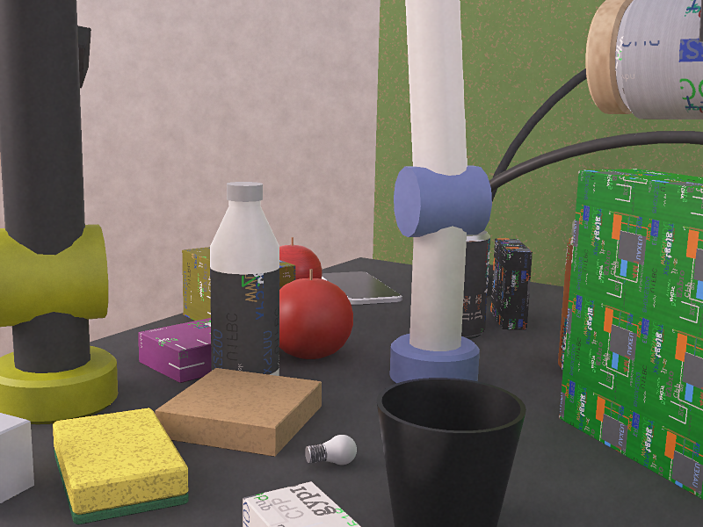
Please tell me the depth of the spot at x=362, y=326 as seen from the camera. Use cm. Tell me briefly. 91.6 cm, roughly.
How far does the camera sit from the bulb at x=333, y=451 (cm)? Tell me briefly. Close to 57.1 cm.
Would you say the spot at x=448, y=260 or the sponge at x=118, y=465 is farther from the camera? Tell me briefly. The spot at x=448, y=260 is further.
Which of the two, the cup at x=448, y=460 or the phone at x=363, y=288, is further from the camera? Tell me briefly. The phone, it's more distant.
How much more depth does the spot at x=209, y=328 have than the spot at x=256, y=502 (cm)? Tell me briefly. 34.9 cm behind.
